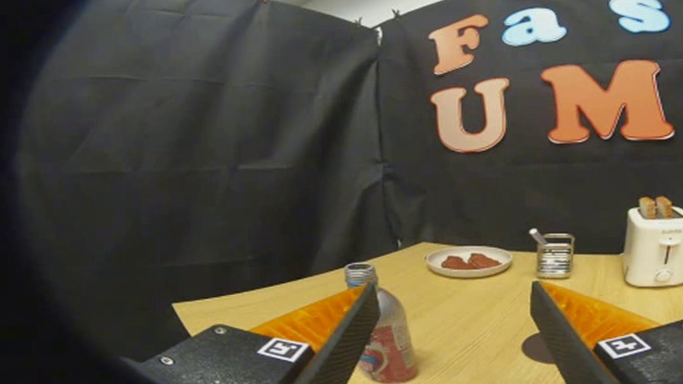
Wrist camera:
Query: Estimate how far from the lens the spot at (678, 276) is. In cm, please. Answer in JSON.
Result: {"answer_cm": 23.6}
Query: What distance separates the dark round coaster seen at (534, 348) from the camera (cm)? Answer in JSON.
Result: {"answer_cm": 26.9}
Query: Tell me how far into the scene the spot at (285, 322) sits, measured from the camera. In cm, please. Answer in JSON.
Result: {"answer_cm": 10.7}
